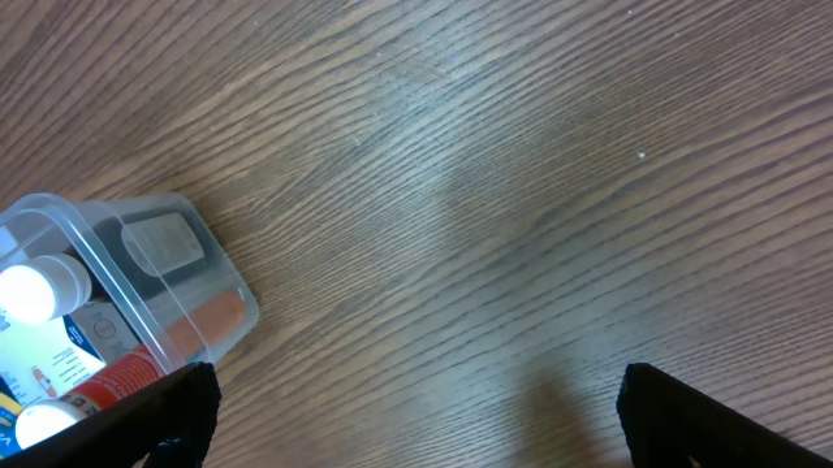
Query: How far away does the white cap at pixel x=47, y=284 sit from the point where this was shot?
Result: Roughly 19.3 centimetres.
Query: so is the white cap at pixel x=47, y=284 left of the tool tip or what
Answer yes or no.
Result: yes
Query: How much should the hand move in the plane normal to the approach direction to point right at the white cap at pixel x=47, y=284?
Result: 16.9 centimetres left, 3.1 centimetres down.
